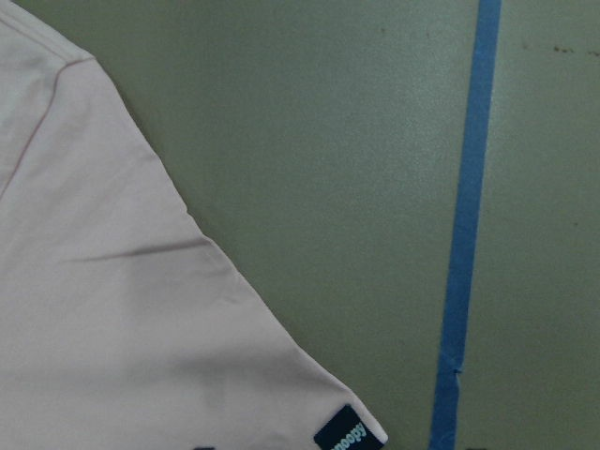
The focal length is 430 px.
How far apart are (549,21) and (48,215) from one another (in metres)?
0.25

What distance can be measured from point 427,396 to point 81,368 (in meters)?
0.14

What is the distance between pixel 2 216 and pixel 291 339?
14.3cm

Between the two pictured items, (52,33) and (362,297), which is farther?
(52,33)

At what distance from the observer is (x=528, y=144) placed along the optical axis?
0.629 ft

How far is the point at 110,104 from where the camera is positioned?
0.669 feet

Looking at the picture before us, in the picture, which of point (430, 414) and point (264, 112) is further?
point (264, 112)

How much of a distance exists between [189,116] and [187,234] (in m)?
0.06

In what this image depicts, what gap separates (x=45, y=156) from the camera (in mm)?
201

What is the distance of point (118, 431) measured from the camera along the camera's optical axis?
0.585 feet

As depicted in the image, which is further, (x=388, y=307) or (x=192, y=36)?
(x=192, y=36)

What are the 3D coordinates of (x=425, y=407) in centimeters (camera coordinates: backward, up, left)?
(-17.5, -7.4, -5.0)

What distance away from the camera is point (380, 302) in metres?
0.18

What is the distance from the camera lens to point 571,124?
192 mm

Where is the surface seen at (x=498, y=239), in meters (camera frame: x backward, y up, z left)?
(-0.185, -0.007, -0.084)

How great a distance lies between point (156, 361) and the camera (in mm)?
183

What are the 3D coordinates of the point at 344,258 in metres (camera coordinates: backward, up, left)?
(-0.187, -0.015, -0.019)

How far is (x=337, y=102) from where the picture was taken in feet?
0.65

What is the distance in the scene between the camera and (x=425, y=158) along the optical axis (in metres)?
0.19

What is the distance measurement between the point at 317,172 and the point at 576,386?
138mm

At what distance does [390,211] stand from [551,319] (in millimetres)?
79
